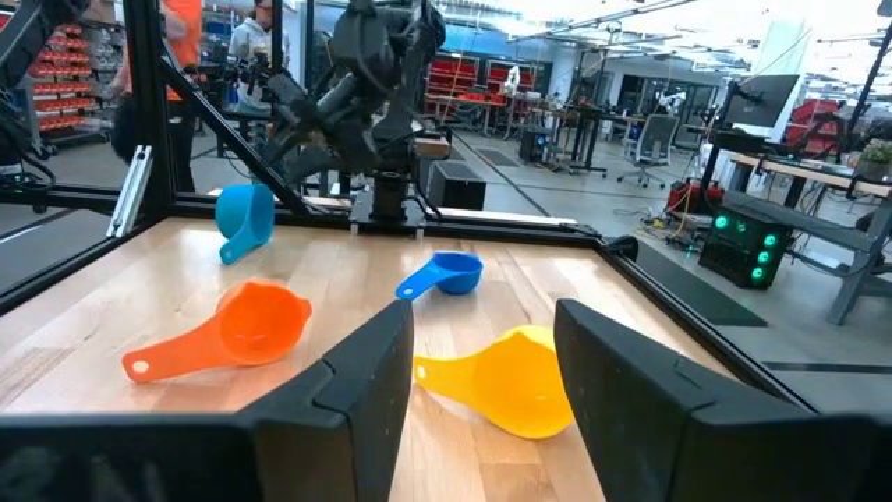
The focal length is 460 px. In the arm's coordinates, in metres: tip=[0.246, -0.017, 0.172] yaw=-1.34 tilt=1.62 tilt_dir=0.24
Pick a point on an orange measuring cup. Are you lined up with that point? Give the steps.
Orange measuring cup: at (252, 329)
Spot straight below the gripper: below the picture
Error right in the picture ≈ -0.161 m
Error up in the picture ≈ 0.253 m
Picture right, in the arm's axes = (cos(yaw), sin(yaw)) = (cos(-1.34), sin(-1.34)) = (0.229, -0.973)
Picture up, in the arm's axes = (-sin(yaw), cos(yaw)) = (0.973, 0.229)
Move = error right · picture right + error up · picture up = -0.161 · (0.229, -0.973) + 0.253 · (0.973, 0.229) = (0.209, 0.215) m
New position = tip + move = (0.246, -0.017) + (0.209, 0.215) = (0.455, 0.198) m
Distance to move = √(0.209² + 0.215²) = 0.300 m
Lined up (within 0.02 m)? 0.300 ≥ 0.02, so no
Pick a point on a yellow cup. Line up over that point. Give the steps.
Yellow cup: at (503, 381)
Spot straight below the gripper: below the picture
Error right in the picture ≈ 0.051 m
Error up in the picture ≈ 0.205 m
Picture right, in the arm's axes = (cos(yaw), sin(yaw)) = (cos(-1.34), sin(-1.34)) = (0.229, -0.973)
Picture up, in the arm's axes = (-sin(yaw), cos(yaw)) = (0.973, 0.229)
Move = error right · picture right + error up · picture up = 0.051 · (0.229, -0.973) + 0.205 · (0.973, 0.229) = (0.211, -0.003) m
New position = tip + move = (0.246, -0.017) + (0.211, -0.003) = (0.457, -0.020) m
Distance to move = √(0.211² + (-0.003)²) = 0.211 m
Lined up before moving (within 0.02 m)? 0.211 ≥ 0.02, so no
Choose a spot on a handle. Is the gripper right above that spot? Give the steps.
Handle: at (190, 353)
Spot straight below the gripper: below the picture
Error right in the picture ≈ -0.198 m
Error up in the picture ≈ 0.219 m
Picture right, in the arm's axes = (cos(yaw), sin(yaw)) = (cos(-1.34), sin(-1.34)) = (0.229, -0.973)
Picture up, in the arm's axes = (-sin(yaw), cos(yaw)) = (0.973, 0.229)
Move = error right · picture right + error up · picture up = -0.198 · (0.229, -0.973) + 0.219 · (0.973, 0.229) = (0.168, 0.243) m
New position = tip + move = (0.246, -0.017) + (0.168, 0.243) = (0.414, 0.226) m
Distance to move = √(0.168² + 0.243²) = 0.295 m
Lined up (within 0.02 m)? 0.295 ≥ 0.02, so no
